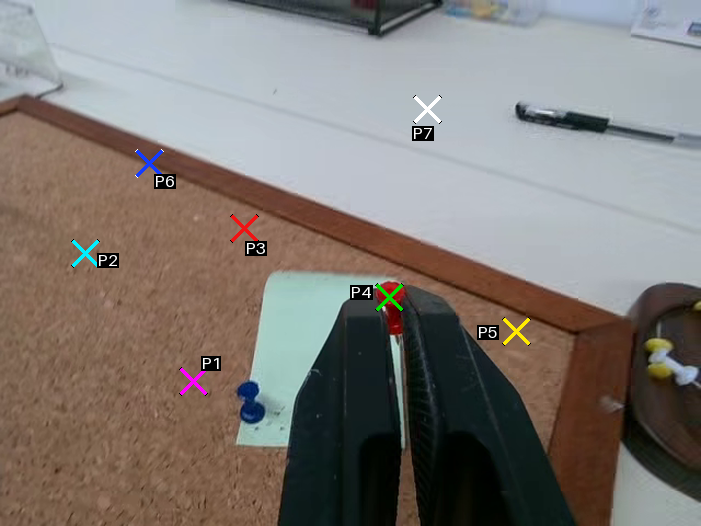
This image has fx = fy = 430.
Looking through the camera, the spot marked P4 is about 3.7 inches away.
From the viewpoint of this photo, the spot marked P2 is 7.2 inches away.
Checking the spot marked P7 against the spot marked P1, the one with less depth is the spot marked P1.
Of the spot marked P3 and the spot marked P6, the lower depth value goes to the spot marked P3.
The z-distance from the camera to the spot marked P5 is 6.3 inches.
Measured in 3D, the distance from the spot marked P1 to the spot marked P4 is 3.2 inches.
